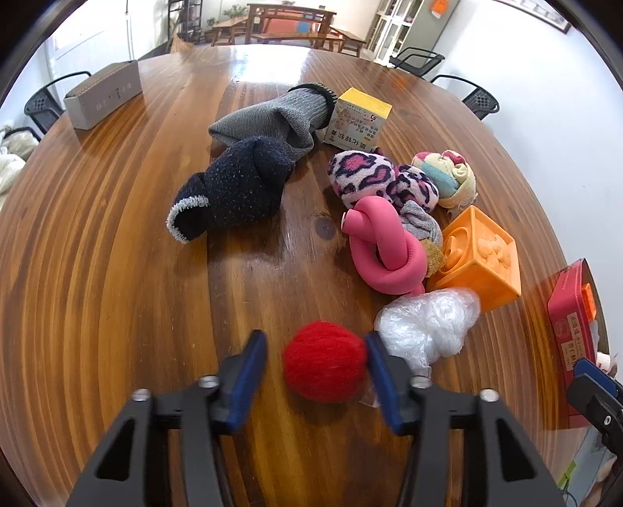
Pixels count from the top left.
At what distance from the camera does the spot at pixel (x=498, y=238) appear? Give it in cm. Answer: 13.3 cm.
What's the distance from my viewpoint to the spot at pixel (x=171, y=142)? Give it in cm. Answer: 16.7 cm.
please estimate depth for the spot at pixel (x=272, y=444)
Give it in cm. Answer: 10.4 cm.
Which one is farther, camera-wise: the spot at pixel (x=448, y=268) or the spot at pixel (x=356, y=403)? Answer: The spot at pixel (x=448, y=268).
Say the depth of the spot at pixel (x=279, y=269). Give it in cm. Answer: 14.4 cm.
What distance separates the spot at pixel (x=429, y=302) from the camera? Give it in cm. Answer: 12.6 cm.
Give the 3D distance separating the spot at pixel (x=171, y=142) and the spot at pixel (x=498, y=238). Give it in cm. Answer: 28.5 cm.
